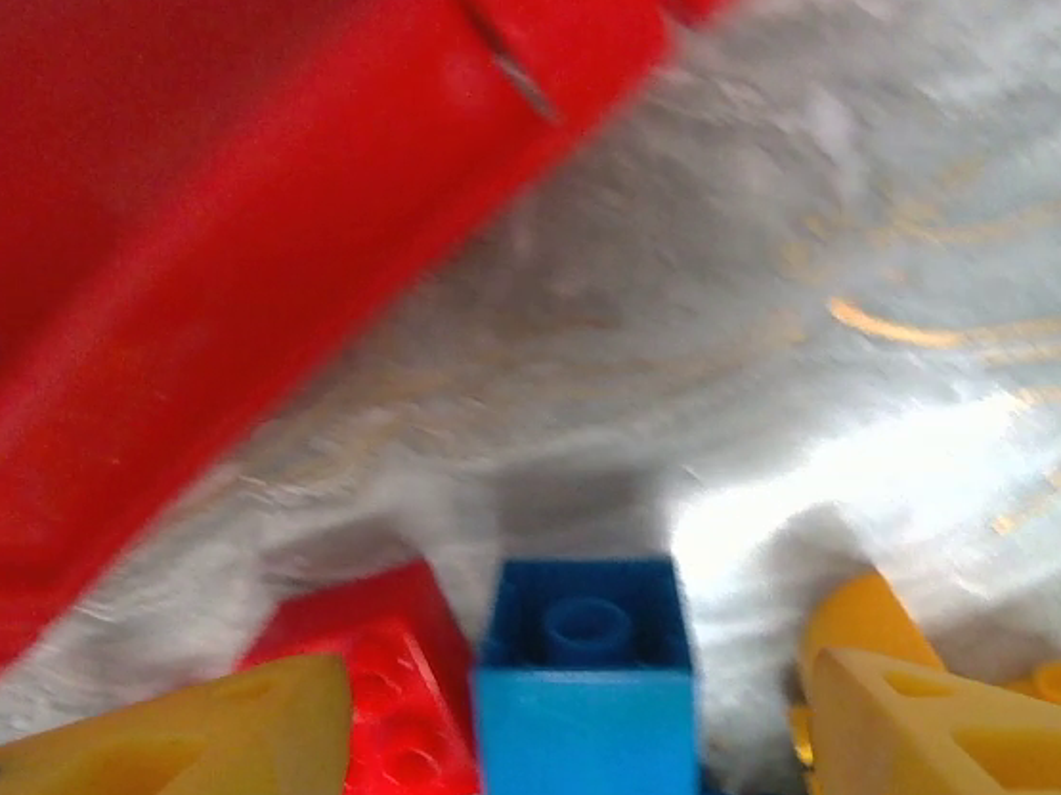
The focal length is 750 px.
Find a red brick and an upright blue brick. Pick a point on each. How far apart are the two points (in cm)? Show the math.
Red brick: at (394, 688), depth ≈ 12.1 cm
Upright blue brick: at (582, 717), depth ≈ 10.7 cm
Offset in the image plane ≈ 3.0 cm
Depth offset = 12.1 - 10.7 = 1.4 cm
Straight-line distance = √(offset in the image plane² + depth offset²) = √(3.0² + 1.4²) = 3.3 cm
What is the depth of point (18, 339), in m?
0.121
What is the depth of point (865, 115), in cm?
10.9
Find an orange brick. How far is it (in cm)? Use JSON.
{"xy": [863, 622], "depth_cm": 12.3}
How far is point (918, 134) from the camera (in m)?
0.109
